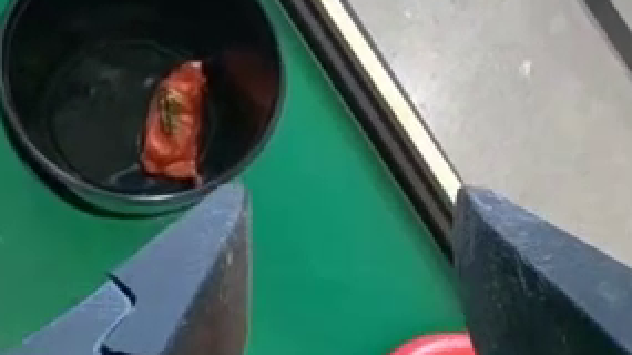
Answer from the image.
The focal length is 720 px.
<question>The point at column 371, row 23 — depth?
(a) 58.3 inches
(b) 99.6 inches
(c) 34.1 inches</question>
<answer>(a) 58.3 inches</answer>
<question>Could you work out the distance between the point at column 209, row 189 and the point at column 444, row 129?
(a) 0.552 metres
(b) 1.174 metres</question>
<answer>(b) 1.174 metres</answer>
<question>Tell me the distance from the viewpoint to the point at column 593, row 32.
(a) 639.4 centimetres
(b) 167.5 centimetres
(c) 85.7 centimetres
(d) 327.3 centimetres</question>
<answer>(b) 167.5 centimetres</answer>
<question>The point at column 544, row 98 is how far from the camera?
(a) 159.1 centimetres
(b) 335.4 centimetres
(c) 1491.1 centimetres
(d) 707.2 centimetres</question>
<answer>(a) 159.1 centimetres</answer>
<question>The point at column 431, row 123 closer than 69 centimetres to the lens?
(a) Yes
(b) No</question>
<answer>(b) No</answer>
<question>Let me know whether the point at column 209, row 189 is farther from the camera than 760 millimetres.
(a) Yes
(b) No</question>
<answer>(b) No</answer>
